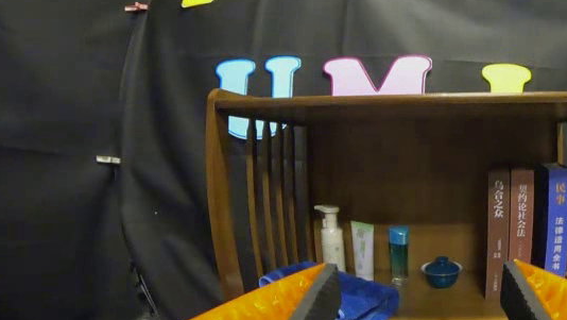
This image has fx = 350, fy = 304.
**Question:** Does the camera see the surface at (x=201, y=253) at a greater distance than the surface at (x=358, y=106)? Reply YES or NO.
**Answer:** YES

**Question:** So is the surface at (x=269, y=242) further from the camera than 30 inches, would you say? Reply YES or NO.
**Answer:** NO

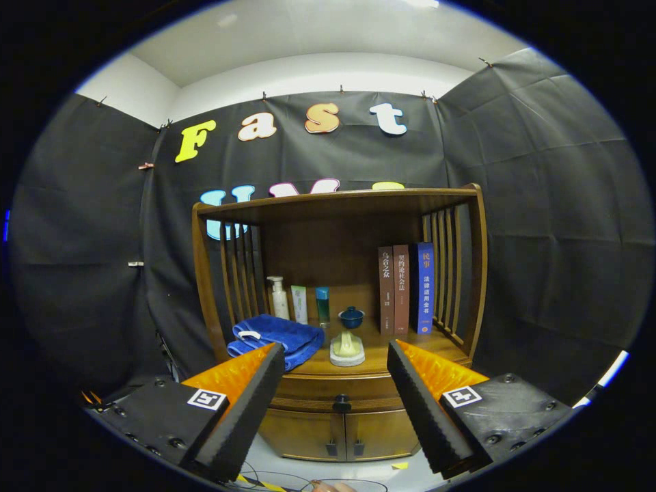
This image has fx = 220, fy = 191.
**Question:** Does the camera see the surface at (x=433, y=156) at a greater distance than the surface at (x=446, y=255)? Reply YES or NO.
**Answer:** YES

**Question:** So is the surface at (x=200, y=255) further from the camera than 10 inches, would you say? Reply YES or NO.
**Answer:** YES

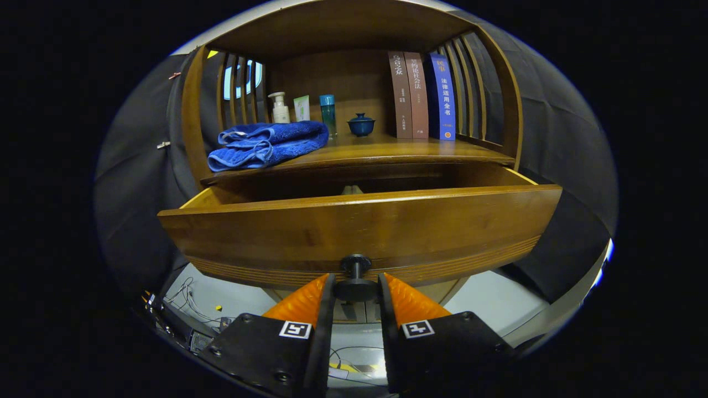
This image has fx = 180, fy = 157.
**Question:** So is the surface at (x=212, y=161) further from the camera than 5 inches, would you say? Reply YES or NO.
**Answer:** YES

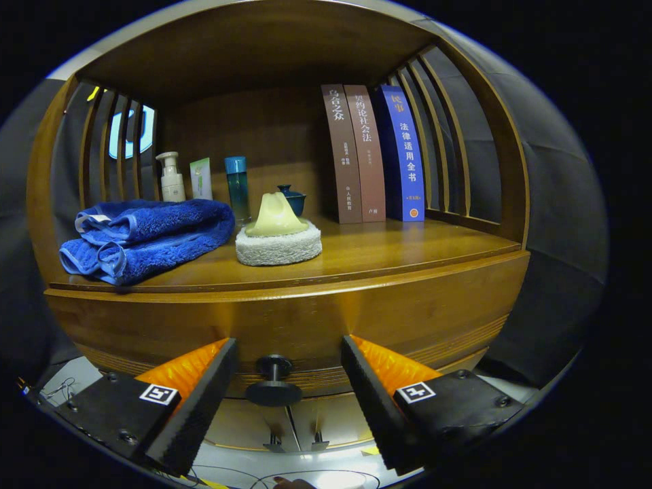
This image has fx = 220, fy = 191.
**Question:** So is the surface at (x=245, y=250) further from the camera than 10 inches, would you say? Reply YES or NO.
**Answer:** NO

